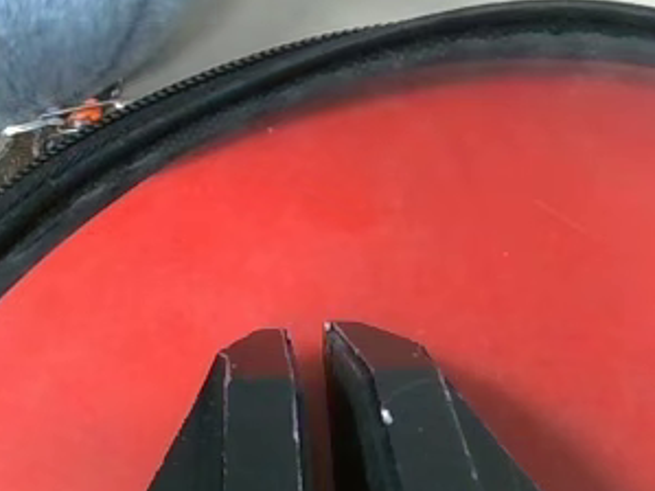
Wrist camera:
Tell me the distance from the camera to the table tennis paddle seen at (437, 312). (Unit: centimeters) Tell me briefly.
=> 11.0 cm.
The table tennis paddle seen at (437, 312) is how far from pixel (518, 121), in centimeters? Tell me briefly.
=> Around 3.3 cm, point to point.
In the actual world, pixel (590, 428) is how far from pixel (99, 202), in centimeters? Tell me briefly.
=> 6.9 cm
